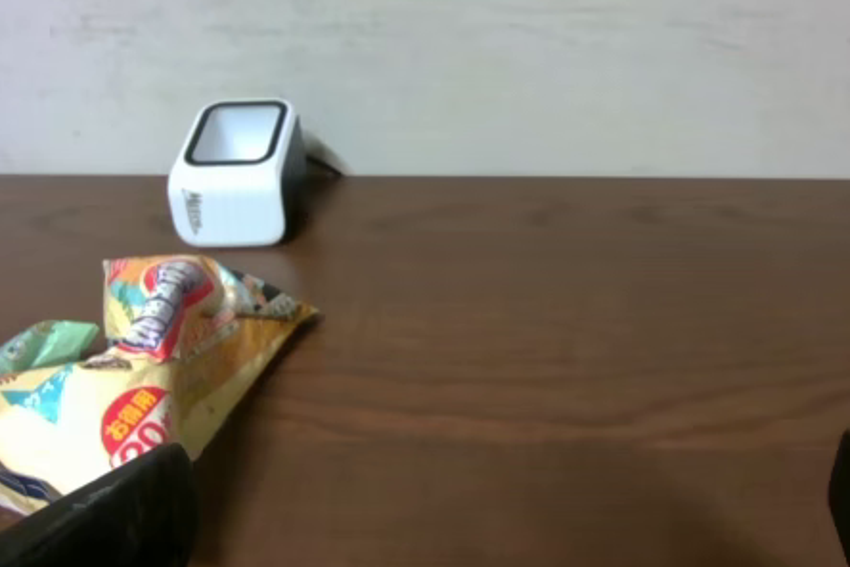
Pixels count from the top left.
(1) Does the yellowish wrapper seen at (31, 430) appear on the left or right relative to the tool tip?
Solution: My answer: left.
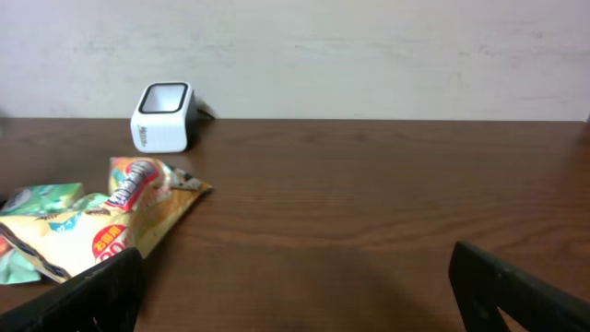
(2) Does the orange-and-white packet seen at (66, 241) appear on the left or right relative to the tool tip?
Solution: My answer: left.
